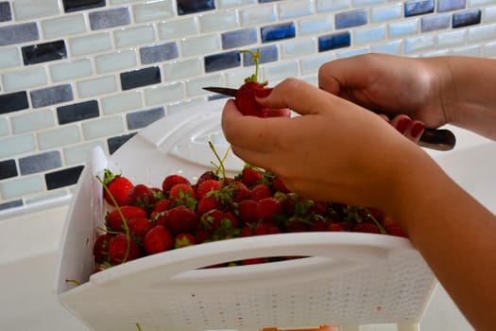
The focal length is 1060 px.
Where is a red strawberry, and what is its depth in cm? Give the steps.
Pixel: (127, 213)
Endpoints: (107, 223), (144, 209)
Size in pixels = sqrt((144 - 107)^2 + (223 - 209)^2) = 40 px
Actual size: about 3.4 cm
Distance from the camera = focal length * actual size / size in pixels = 1060 * 3.4 / 40 = 90.1 cm
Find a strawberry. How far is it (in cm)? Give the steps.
Pixel: (249, 92)
Endpoints: (250, 114), (252, 52)
Size in pixels = sqrt((252 - 250)^2 + (114 - 52)^2) = 62 px
Actual size: about 5.0 cm
Distance from the camera = focal length * actual size / size in pixels = 1060 * 5.0 / 62 = 85.5 cm
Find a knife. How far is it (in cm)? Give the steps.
Pixel: (426, 137)
Endpoints: (203, 88), (454, 143)
Size in pixels = sqrt((454 - 203)^2 + (143 - 88)^2) = 257 px
Actual size: about 21.4 cm
Distance from the camera = focal length * actual size / size in pixels = 1060 * 21.4 / 257 = 88.3 cm
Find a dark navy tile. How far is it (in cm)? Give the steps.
Pixel: (43, 52)
Endpoints: (23, 56), (66, 49)
Size in pixels = sqrt((66 - 23)^2 + (56 - 49)^2) = 44 px
Actual size: about 5.0 cm
Distance from the camera = focal length * actual size / size in pixels = 1060 * 5.0 / 44 = 120.5 cm
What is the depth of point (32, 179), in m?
1.24
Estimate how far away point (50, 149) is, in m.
1.24
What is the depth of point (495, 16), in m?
1.46
